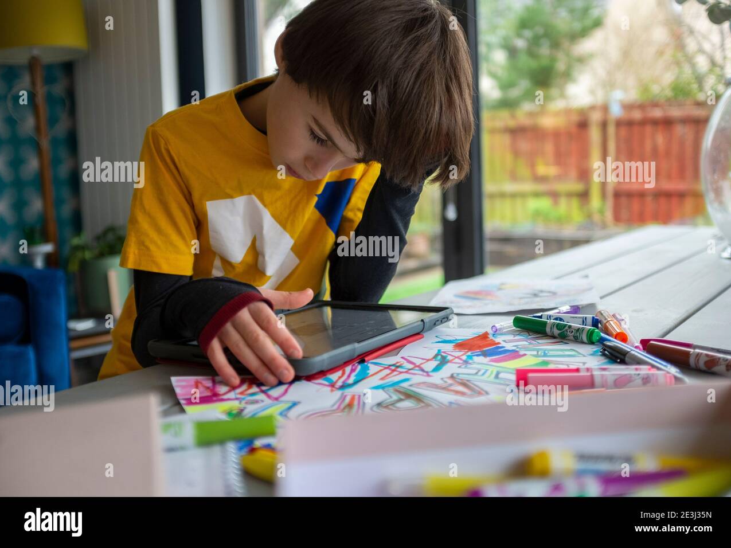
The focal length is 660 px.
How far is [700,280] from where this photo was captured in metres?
1.00

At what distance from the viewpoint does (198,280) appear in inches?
23.8

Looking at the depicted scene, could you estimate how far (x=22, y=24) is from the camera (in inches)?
84.1

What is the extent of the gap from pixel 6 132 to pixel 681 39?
8.08 feet

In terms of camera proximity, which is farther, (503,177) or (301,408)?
(503,177)

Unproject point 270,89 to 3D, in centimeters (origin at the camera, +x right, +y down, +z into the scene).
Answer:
(-12, -24, 86)

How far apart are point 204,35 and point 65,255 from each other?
1103 millimetres

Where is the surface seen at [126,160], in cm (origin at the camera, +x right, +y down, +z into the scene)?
(-92, -44, 257)

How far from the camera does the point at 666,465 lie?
1.13ft

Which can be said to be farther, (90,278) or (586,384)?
(90,278)

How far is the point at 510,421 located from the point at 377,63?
0.43 m

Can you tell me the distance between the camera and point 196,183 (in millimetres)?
836

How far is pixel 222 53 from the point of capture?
2.40 m

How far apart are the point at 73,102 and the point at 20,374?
150 centimetres

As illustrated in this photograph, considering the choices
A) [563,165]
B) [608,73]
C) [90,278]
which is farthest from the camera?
[563,165]

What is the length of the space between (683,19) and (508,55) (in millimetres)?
733

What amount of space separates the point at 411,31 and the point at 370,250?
331 mm

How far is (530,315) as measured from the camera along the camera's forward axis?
74cm

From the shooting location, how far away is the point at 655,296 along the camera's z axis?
0.89m

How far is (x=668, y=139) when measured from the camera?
2930mm

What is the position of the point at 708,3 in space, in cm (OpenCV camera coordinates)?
(60, -48, 116)
